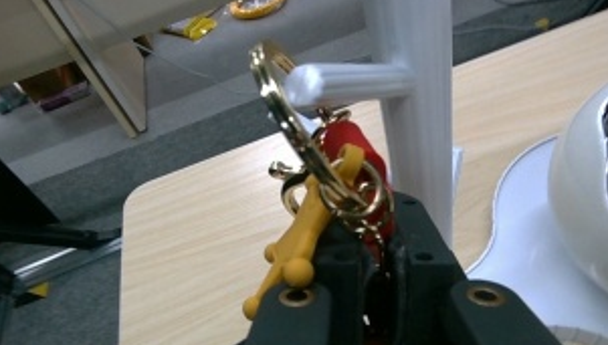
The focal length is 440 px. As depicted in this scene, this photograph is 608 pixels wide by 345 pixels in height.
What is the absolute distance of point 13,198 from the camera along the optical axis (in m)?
1.08

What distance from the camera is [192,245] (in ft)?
1.13

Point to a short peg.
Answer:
(350, 79)

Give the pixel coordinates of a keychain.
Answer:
(326,190)

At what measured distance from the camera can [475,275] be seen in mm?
250

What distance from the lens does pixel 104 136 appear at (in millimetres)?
1681

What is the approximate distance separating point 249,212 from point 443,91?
258 millimetres

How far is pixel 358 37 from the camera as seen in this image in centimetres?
172.1

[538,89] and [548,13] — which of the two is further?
[548,13]

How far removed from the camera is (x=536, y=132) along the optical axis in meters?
0.33

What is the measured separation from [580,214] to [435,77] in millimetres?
128

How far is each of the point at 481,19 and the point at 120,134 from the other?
4.559 feet

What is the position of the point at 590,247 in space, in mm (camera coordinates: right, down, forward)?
(128, 33, 187)

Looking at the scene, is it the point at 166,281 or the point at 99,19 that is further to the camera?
the point at 99,19

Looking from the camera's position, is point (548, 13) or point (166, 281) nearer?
point (166, 281)

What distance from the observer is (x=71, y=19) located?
1.34m

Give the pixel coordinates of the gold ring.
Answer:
[283,116]

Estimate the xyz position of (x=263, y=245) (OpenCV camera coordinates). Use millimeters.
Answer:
(-30, 54, 326)

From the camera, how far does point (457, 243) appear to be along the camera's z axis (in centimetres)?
28.1

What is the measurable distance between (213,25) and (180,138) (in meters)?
0.78
